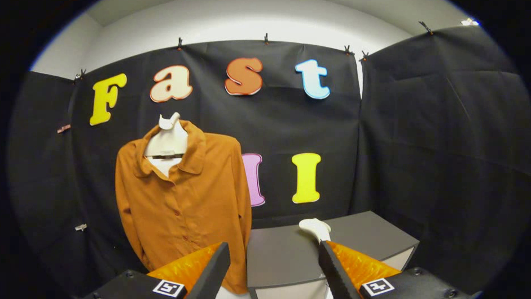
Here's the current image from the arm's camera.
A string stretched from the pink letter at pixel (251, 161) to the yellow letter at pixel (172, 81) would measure 26 in.
